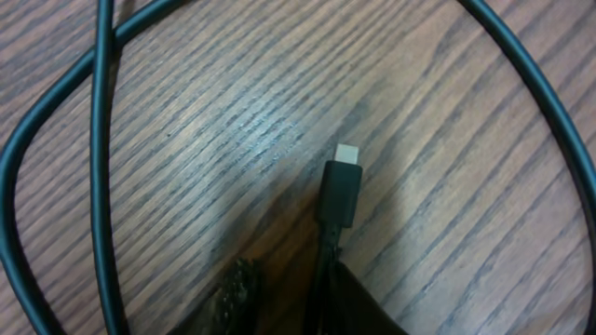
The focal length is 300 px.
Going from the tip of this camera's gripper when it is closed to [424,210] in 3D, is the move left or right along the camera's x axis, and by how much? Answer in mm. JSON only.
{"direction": "right", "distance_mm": 44}

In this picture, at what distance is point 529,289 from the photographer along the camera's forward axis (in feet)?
0.332

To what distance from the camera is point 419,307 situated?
0.100 metres

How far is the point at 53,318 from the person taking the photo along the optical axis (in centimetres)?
9.7

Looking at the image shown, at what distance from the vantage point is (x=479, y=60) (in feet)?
0.356

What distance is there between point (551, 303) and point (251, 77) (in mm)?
128

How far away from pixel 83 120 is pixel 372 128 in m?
0.100

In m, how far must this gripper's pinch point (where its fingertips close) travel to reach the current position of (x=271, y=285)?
0.010

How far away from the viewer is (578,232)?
0.103 meters

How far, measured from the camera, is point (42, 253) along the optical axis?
9.9cm

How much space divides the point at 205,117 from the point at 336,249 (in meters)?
0.063

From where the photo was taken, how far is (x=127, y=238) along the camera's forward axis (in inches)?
3.95

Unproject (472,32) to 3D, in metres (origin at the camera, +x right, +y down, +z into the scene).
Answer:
(0.065, -0.049, 0.109)

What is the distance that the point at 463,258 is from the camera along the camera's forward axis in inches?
4.01

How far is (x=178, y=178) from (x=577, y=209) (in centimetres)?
13.8

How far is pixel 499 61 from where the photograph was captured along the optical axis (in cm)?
10.8

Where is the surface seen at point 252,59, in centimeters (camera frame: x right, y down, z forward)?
(-1.5, -3.8, 10.7)

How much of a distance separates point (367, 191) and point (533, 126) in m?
0.064

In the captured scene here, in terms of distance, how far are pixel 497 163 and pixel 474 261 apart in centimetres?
3.5

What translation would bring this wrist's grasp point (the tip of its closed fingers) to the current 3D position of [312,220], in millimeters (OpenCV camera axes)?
(6, -17, 7)

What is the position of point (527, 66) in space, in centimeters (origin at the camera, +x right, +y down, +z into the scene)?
(8.1, -3.5, 10.4)
